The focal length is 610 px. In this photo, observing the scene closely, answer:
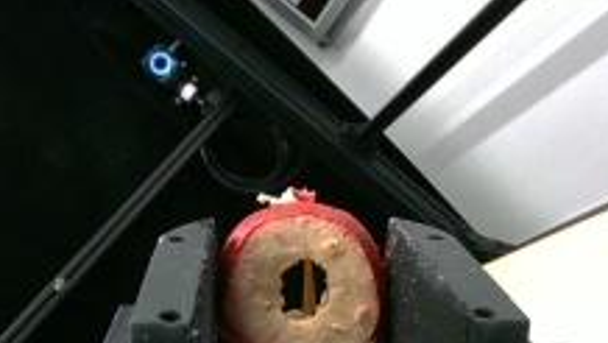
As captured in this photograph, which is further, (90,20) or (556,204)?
(556,204)

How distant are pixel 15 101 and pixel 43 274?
1.354 feet

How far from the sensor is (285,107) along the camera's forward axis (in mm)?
1577

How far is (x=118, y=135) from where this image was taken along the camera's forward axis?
1.47m

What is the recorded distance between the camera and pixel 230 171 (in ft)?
5.28

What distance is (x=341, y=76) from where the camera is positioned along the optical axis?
187.3 centimetres

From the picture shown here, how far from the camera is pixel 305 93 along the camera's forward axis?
1627 millimetres

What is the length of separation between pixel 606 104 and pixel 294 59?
77.1cm

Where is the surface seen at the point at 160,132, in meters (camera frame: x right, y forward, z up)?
(-0.364, 1.521, 0.097)

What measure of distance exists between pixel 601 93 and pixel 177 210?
1060 millimetres

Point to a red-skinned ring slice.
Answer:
(299, 291)

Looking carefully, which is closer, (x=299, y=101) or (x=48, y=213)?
(x=48, y=213)

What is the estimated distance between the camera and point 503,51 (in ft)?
5.26

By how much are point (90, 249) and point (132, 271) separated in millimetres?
112

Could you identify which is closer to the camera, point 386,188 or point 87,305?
point 87,305

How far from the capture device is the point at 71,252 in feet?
4.26

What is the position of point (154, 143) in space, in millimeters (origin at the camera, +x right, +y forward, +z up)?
(-375, 1504, 69)

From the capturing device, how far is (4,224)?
125.4 cm
